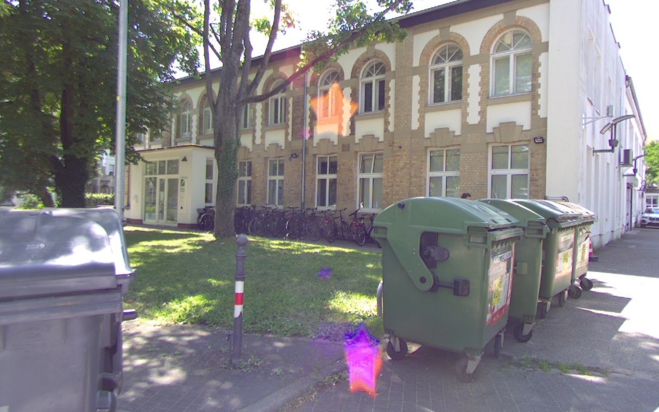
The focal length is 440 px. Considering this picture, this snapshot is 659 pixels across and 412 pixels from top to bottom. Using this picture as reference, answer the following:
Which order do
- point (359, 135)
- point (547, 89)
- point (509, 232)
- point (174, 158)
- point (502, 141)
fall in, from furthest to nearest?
1. point (174, 158)
2. point (359, 135)
3. point (502, 141)
4. point (547, 89)
5. point (509, 232)

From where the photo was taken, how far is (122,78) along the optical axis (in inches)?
199

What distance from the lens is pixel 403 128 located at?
613 inches

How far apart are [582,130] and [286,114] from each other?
11292 millimetres

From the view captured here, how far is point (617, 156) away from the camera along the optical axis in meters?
20.1

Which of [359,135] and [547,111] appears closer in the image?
[547,111]

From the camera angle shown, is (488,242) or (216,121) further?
(216,121)

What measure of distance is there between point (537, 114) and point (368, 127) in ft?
19.2

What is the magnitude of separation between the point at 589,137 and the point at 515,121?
2329 mm

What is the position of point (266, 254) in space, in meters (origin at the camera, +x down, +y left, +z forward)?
(1.02, 1.38, 9.54)

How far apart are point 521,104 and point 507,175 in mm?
2135

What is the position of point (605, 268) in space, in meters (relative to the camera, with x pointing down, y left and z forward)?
(1.33, -6.08, 9.92)

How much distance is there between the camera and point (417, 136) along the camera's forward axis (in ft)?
50.3

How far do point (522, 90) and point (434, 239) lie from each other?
11.7 metres

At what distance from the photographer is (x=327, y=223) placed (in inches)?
587

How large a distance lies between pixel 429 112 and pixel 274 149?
7315mm

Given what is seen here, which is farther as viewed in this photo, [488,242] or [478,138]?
[478,138]

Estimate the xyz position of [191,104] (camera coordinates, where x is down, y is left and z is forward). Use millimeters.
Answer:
(-5246, 7475, 23305)

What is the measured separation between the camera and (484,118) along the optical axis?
13983 millimetres

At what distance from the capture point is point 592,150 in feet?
47.5

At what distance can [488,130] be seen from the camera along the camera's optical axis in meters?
13.9

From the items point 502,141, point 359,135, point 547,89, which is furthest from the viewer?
point 359,135

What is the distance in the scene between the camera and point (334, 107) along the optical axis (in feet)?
59.7
